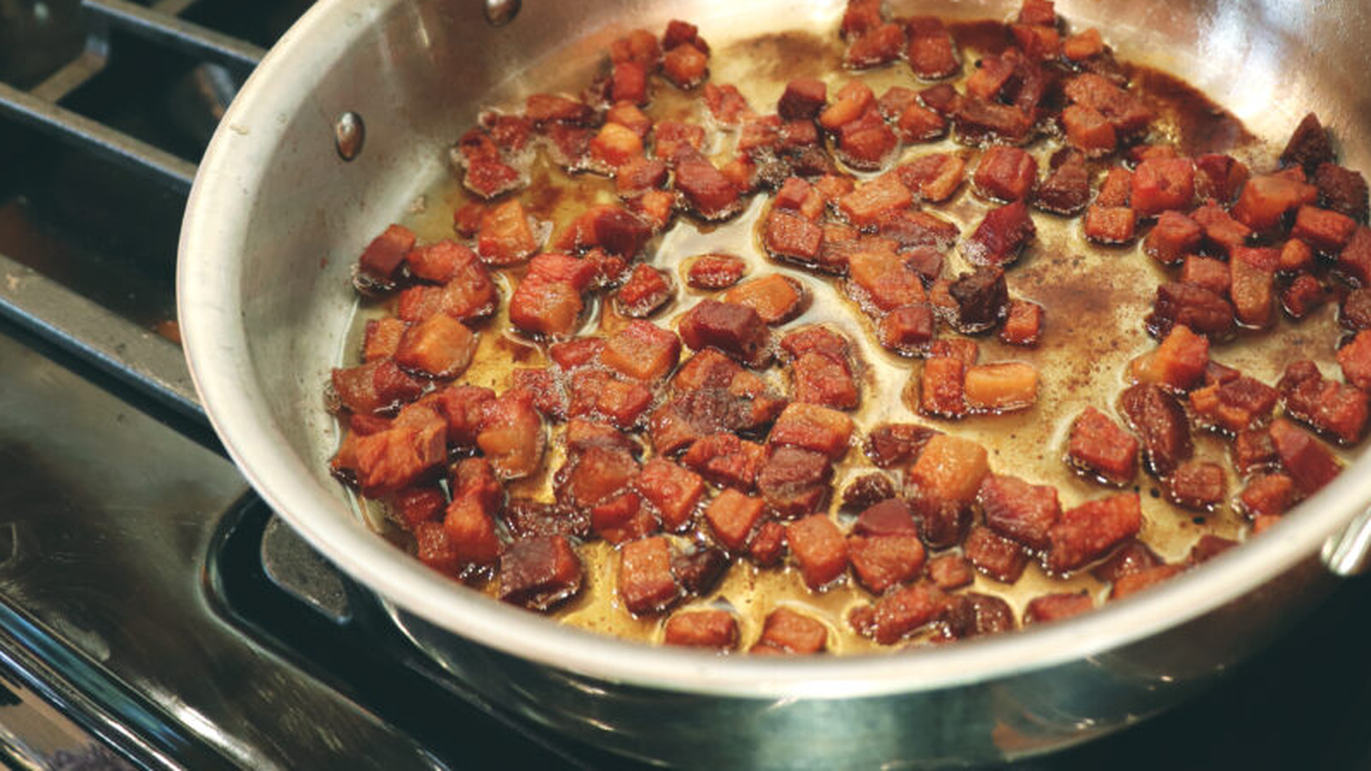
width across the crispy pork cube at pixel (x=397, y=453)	1.4cm
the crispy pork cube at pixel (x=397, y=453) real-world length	2.7cm
